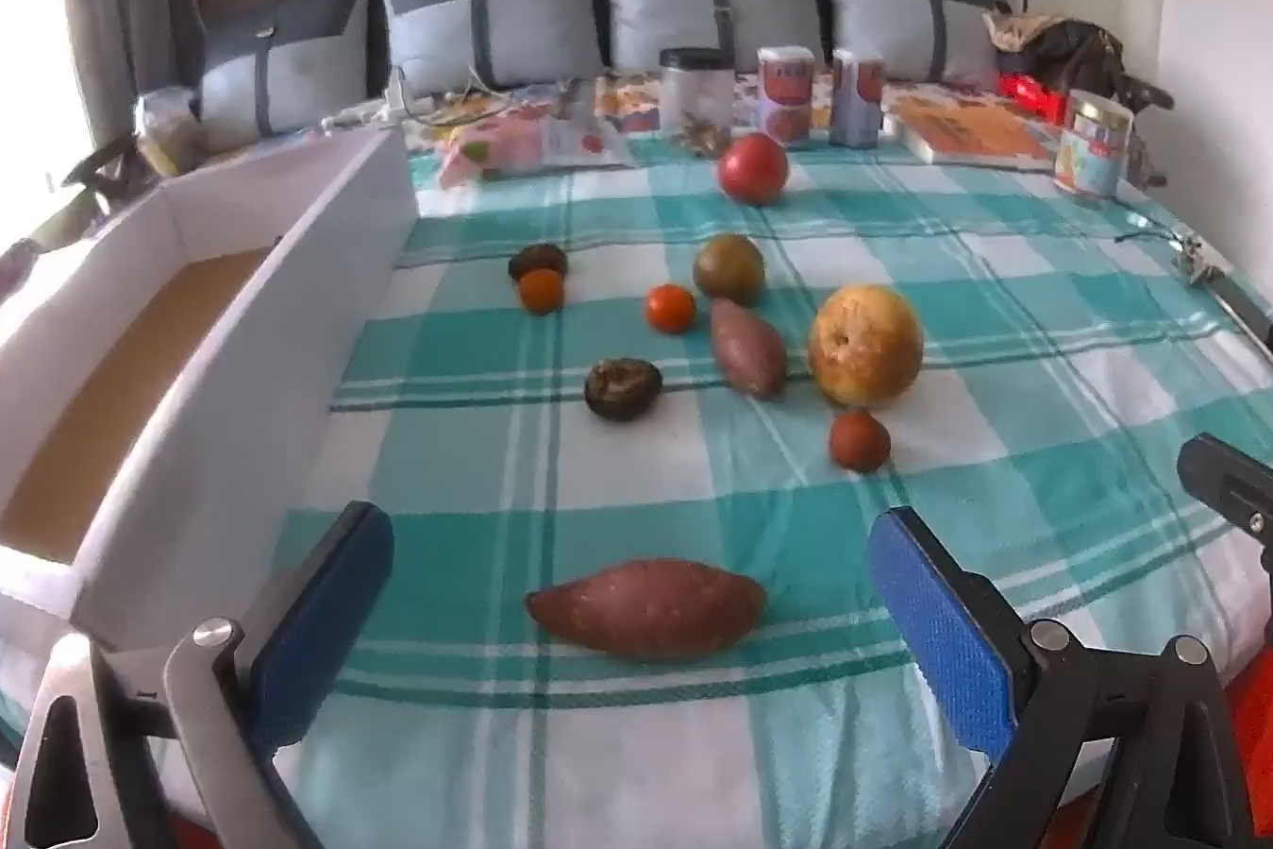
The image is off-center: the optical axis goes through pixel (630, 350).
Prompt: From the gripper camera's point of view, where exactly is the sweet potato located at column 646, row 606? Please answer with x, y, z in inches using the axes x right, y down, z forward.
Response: [0.3, 3.7, 7.6]

